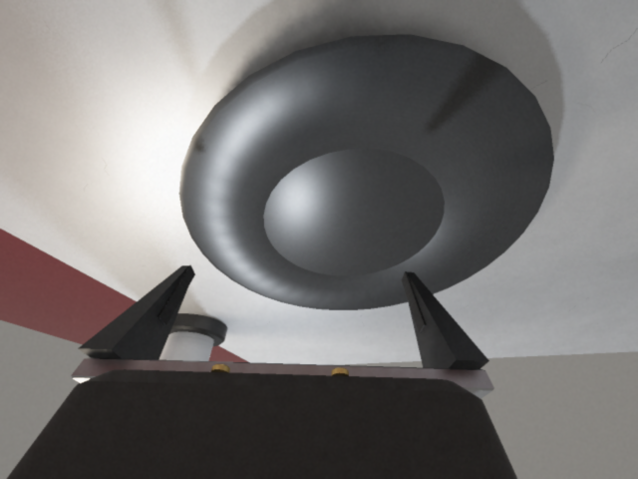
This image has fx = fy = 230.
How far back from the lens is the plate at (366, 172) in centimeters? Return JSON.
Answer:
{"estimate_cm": 13.9}
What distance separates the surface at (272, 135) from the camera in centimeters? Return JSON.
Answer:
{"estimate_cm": 11.4}
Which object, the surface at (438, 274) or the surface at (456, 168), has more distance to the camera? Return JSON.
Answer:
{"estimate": "surface at (438, 274)"}
